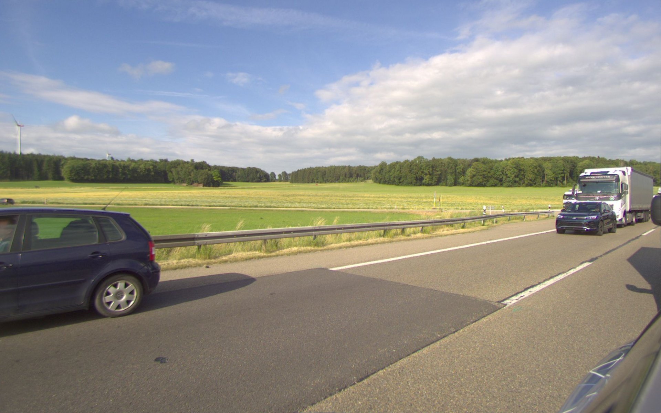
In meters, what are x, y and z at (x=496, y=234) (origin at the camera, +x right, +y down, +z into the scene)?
(8.43, 1.50, 16.85)

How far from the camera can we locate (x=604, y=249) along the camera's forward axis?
11.2 metres

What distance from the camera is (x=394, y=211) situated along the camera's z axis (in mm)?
61236

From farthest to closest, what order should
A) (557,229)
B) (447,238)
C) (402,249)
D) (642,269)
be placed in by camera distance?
(557,229)
(447,238)
(402,249)
(642,269)

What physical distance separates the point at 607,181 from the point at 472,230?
11346 mm

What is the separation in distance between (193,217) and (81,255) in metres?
47.7

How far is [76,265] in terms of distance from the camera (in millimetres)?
4216

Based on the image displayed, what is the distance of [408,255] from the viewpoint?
10140 mm

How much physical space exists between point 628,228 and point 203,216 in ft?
159

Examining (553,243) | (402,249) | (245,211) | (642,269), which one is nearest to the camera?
(642,269)

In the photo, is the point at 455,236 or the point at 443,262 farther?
the point at 455,236

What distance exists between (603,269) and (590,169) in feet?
66.0

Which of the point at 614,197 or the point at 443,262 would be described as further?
the point at 614,197

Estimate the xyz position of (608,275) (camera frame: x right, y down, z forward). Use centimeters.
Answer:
(584, 146, 707)

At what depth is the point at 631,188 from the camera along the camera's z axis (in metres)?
22.8

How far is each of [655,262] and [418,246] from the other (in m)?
6.12

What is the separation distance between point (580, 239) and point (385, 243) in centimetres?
837

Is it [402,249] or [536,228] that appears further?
[536,228]

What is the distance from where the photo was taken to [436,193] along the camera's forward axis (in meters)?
68.0

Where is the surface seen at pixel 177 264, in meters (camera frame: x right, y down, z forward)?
(-3.52, 1.41, 8.08)

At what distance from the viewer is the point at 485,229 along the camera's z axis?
1961cm

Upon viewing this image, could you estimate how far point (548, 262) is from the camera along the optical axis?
341 inches

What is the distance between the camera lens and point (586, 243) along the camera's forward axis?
12.7m
